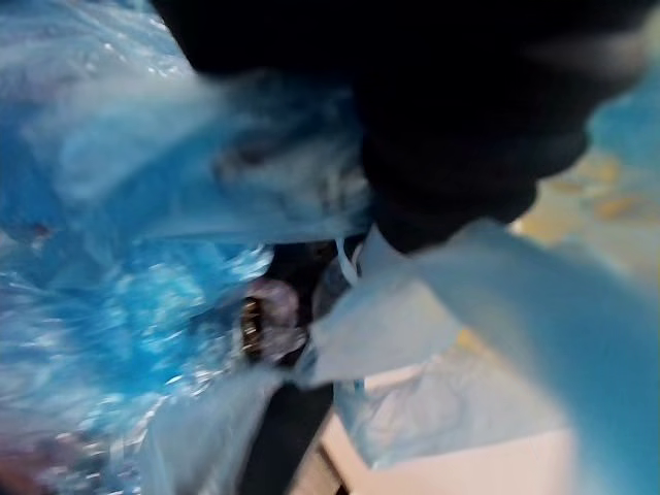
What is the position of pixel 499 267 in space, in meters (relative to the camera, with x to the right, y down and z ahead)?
(0.034, 0.002, 0.066)

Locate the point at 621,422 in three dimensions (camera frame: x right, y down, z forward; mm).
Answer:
(97, 57, 106)

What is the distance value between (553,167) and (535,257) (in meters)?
0.018

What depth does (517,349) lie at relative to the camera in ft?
0.226

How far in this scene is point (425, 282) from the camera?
0.321ft

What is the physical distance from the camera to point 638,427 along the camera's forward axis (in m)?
0.102

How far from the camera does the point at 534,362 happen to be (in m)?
0.074

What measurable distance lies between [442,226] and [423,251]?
1.1 centimetres

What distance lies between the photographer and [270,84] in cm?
9.3

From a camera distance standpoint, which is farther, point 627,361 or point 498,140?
point 627,361

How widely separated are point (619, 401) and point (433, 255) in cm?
9.1

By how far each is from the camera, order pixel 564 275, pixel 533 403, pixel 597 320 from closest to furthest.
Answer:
pixel 564 275 → pixel 597 320 → pixel 533 403

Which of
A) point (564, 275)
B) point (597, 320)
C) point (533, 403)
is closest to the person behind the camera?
point (564, 275)

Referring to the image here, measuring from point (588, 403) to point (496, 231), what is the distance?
3.59 inches

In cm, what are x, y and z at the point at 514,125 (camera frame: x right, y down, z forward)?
(3.7, -2.8, 6.7)

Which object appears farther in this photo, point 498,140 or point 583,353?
point 583,353

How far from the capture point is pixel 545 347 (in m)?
0.114

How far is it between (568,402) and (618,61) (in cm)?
10.6

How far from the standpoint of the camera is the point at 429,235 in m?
0.080

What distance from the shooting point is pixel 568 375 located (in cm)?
11.3

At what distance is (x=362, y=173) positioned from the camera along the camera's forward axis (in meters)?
0.082

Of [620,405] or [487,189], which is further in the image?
[620,405]

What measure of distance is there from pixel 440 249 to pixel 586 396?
0.088 meters
